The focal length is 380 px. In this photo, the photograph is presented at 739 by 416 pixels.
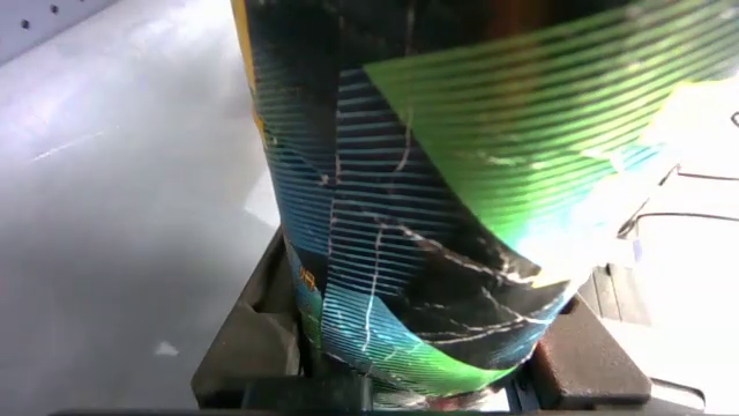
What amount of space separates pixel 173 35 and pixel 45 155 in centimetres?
14.1

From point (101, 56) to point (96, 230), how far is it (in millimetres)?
150

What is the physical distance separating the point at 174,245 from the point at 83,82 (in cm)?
14.3

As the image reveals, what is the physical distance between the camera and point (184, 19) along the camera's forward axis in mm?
305

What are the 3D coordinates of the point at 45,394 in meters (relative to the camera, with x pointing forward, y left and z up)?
(0.135, 0.117, -0.066)

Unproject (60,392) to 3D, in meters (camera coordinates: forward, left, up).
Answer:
(0.136, 0.112, -0.065)

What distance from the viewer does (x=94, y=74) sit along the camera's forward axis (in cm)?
24.4

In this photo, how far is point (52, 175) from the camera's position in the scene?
191mm

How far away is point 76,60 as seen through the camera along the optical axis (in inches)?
9.76

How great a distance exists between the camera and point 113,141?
0.700 ft

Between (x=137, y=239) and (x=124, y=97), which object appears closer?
(x=137, y=239)

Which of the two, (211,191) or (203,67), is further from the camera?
(203,67)

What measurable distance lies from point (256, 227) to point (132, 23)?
0.697 ft

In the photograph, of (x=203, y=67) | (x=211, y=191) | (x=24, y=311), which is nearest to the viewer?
(x=24, y=311)

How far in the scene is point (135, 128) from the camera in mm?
223

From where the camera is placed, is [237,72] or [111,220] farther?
[237,72]

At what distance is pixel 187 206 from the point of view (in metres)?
0.20

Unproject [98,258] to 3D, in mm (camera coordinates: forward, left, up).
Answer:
(170, 123, -20)

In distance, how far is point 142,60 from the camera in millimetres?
262

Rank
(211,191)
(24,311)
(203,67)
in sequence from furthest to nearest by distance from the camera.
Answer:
(203,67) → (211,191) → (24,311)

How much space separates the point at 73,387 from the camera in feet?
0.45

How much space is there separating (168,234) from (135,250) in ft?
0.05

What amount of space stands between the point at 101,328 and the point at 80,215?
0.203 ft
